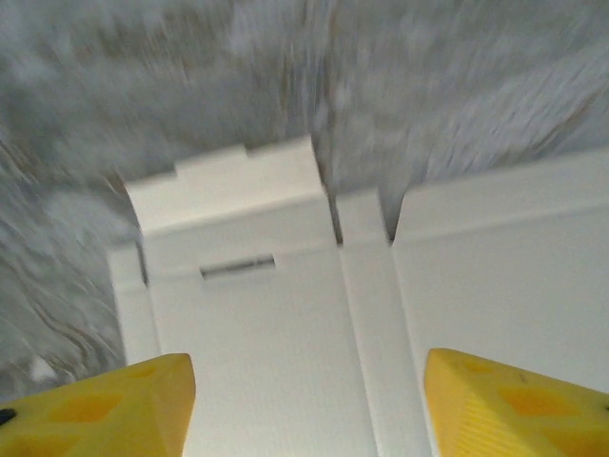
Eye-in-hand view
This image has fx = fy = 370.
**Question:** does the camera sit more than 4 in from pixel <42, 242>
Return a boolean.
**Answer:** true

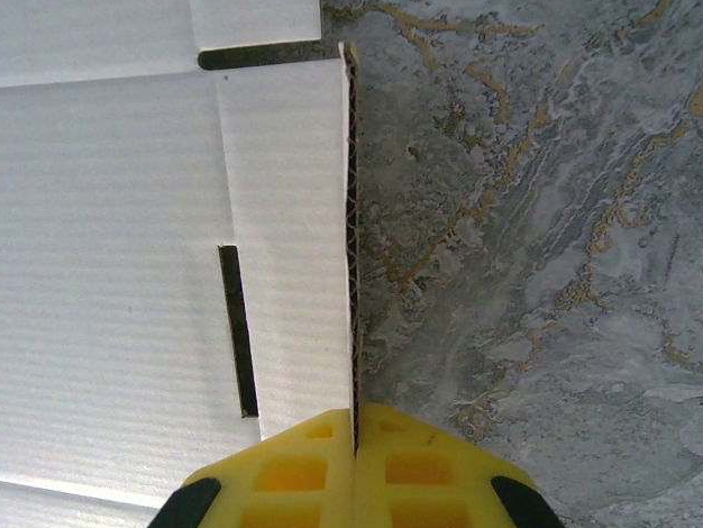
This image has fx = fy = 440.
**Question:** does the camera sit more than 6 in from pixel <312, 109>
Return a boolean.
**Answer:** false

